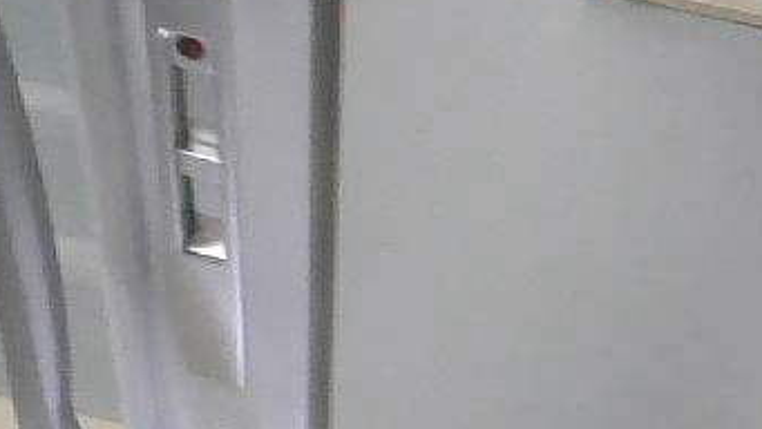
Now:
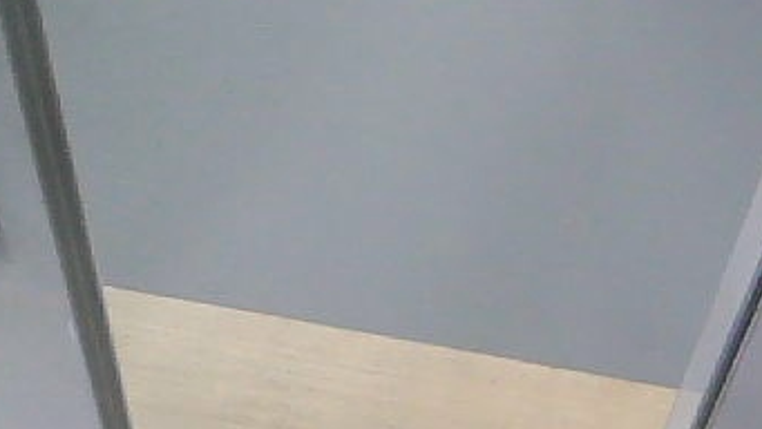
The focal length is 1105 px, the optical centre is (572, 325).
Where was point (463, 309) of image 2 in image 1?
out of view
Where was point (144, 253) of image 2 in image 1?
hidden
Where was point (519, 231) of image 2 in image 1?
[596, 390]
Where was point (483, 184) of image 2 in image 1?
[562, 340]
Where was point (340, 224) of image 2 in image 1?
[419, 376]
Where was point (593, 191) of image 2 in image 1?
[671, 352]
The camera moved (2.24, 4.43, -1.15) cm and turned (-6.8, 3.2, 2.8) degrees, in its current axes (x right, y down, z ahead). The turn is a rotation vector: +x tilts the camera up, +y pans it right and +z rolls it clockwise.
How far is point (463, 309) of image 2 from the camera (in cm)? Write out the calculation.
Match in image 1: out of view, so can't triangulate
Estimated depth ≈ 160.7 cm
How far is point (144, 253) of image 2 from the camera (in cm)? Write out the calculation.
Match in image 1: hidden, so can't triangulate
Estimated depth ≈ 156.3 cm
